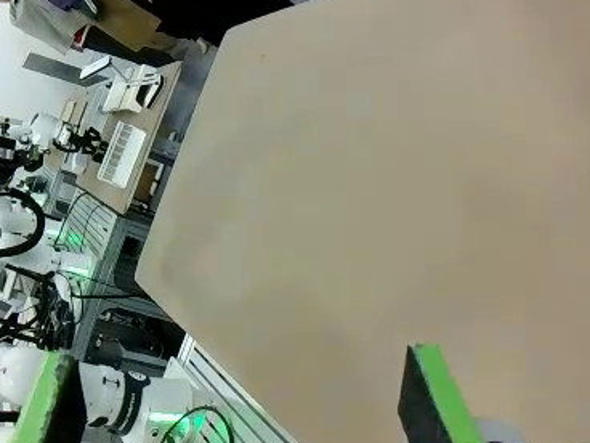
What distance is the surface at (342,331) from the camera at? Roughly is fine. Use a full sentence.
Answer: The surface at (342,331) appears at a camera distance of 63 centimeters.
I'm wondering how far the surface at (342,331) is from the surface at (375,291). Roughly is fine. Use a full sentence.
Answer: The real-world distance between the surface at (375,291) and the surface at (342,331) is approximately 6 centimeters.
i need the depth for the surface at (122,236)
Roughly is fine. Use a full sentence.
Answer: The depth of the surface at (122,236) is 205 centimeters.
